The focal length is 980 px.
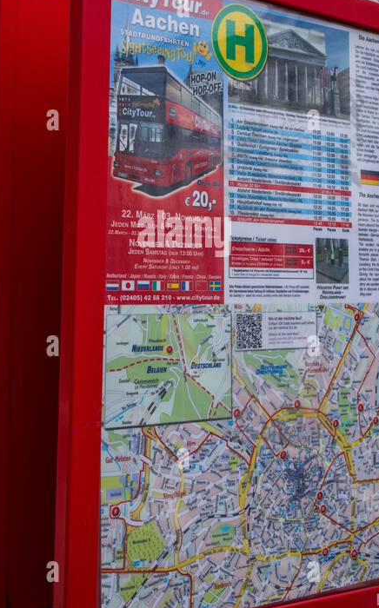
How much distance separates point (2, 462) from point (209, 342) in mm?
466

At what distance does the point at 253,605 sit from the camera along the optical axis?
1902 millimetres

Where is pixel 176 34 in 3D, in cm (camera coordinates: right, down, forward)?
(-2, -49, 177)

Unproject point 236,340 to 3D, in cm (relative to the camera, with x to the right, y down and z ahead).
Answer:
(9, 7, 186)

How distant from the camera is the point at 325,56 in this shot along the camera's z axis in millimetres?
2018

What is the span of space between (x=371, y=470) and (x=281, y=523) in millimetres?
267

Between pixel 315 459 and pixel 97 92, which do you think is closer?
pixel 97 92

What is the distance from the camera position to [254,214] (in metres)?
1.88

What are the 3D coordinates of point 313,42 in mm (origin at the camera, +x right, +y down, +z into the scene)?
(253, -535, 1996)

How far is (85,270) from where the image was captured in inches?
65.0

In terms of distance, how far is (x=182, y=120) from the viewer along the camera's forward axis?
1773 millimetres

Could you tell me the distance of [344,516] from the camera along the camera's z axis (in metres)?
2.05

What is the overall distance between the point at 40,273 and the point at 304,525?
728 millimetres

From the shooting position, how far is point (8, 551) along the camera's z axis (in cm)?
196

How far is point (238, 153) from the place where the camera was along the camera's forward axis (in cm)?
186

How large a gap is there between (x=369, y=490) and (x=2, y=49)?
1176 millimetres

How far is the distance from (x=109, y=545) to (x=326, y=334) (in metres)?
0.62

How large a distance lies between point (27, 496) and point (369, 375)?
0.75 metres

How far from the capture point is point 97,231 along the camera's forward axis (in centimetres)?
166
